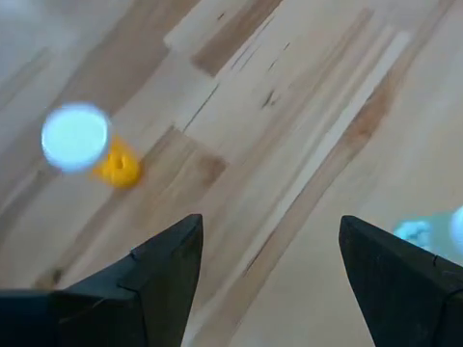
Prompt: What side-to-side motion aligns the claw with the orange bottle @ (83, 145)?
1) left 8 cm
2) right 8 cm
Response: 1)

Prompt: Give the along-axis distance from the fingertip plane to the orange bottle @ (83, 145). Roughly is fine.
Response: 3 cm

